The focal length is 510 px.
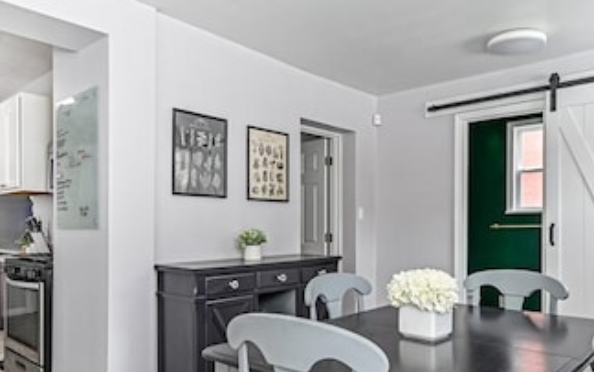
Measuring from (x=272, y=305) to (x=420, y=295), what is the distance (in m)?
1.81

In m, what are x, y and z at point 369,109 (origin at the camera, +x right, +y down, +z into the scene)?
(0.69, -0.72, 5.17)

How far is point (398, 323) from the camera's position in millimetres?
1970

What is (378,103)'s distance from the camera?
206 inches

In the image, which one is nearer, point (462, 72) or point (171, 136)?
point (171, 136)

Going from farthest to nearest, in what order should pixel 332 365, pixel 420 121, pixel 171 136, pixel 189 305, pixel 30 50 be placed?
pixel 420 121 > pixel 30 50 > pixel 171 136 > pixel 189 305 > pixel 332 365

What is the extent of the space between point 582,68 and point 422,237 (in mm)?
1797

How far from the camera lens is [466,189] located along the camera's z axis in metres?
4.56

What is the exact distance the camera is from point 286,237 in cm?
415

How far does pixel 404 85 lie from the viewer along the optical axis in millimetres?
4849

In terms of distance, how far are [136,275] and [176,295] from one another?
0.27 m

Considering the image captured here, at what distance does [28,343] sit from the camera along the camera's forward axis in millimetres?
3325

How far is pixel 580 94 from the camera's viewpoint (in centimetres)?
396

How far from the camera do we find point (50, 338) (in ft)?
10.5

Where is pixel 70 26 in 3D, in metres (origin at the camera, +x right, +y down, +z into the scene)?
(-1.21, -0.83, 2.79)

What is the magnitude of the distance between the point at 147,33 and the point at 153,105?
1.35ft

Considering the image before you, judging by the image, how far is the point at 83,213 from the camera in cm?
299

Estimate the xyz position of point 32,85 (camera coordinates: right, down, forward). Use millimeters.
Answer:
(-2430, -893, 4715)

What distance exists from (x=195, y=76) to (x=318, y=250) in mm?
2374

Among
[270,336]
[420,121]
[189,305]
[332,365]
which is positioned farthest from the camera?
[420,121]

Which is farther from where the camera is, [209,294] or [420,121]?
[420,121]

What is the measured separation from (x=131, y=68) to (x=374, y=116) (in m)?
2.77

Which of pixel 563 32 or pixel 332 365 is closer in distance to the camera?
pixel 332 365
